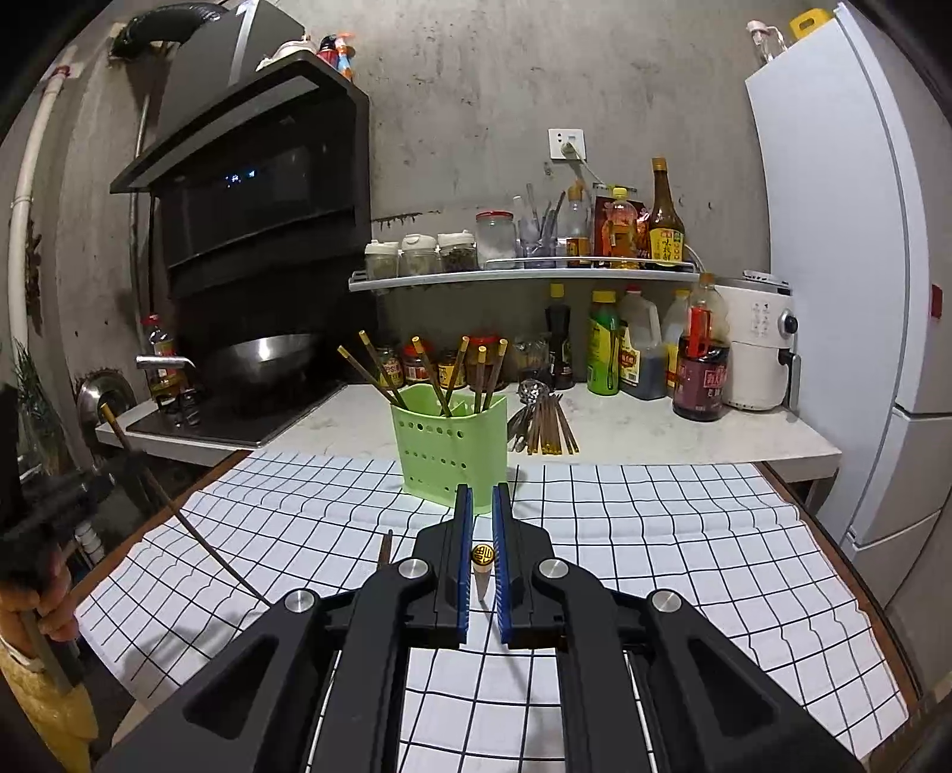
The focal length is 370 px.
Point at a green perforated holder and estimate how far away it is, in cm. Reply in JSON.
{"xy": [444, 452], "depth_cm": 43.2}
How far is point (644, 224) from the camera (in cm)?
68.0
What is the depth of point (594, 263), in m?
0.714
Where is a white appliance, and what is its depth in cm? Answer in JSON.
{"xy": [761, 361], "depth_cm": 60.2}
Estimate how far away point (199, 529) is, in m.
0.384
